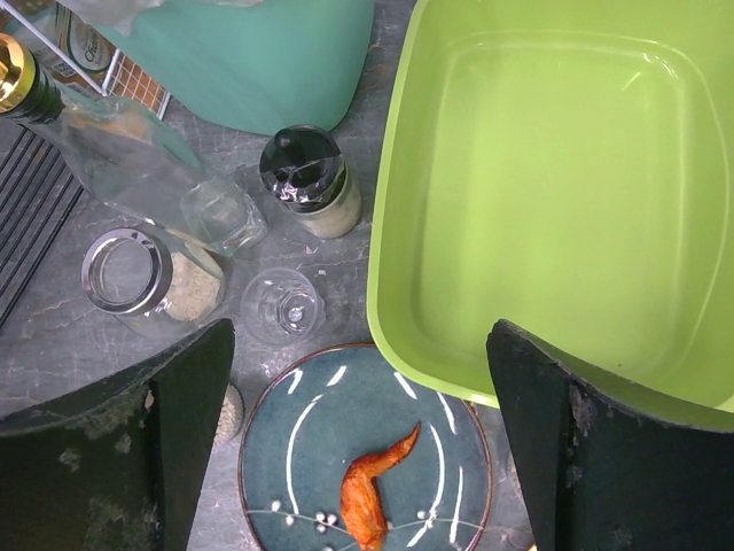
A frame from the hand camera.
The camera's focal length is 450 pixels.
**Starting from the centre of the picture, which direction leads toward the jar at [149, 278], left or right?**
left

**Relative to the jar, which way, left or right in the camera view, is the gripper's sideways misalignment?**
right

